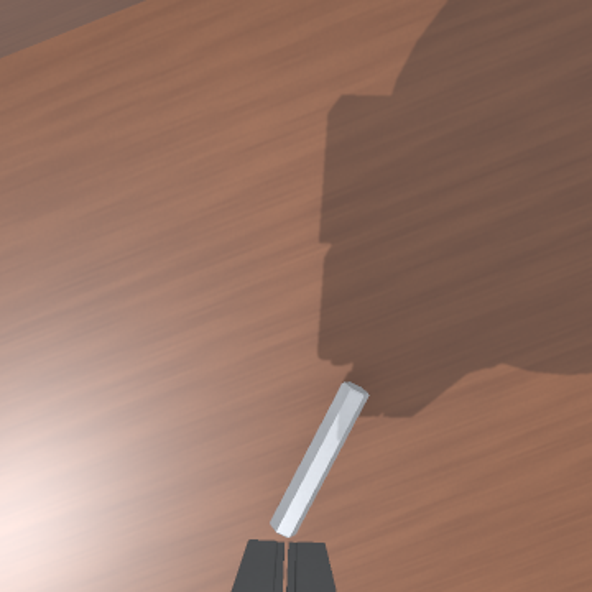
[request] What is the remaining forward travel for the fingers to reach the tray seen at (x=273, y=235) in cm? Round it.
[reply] 5
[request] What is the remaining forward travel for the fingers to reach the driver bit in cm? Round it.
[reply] 4
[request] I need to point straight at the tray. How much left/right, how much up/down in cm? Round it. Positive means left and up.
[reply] (+0, +6)
